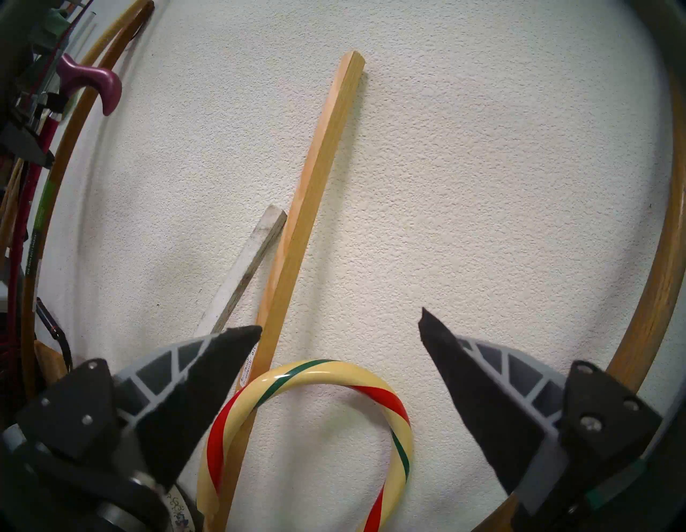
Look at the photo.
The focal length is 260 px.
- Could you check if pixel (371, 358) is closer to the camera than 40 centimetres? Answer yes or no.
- yes
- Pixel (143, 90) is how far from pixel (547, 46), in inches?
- Close to 23 inches.
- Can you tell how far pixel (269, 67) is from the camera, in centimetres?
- 30 centimetres from the camera.
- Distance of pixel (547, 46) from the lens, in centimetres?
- I'd say 21 centimetres.
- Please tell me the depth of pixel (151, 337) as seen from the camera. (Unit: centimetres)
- Approximately 36 centimetres.
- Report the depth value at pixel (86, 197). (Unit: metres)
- Somewhere near 0.41 metres.
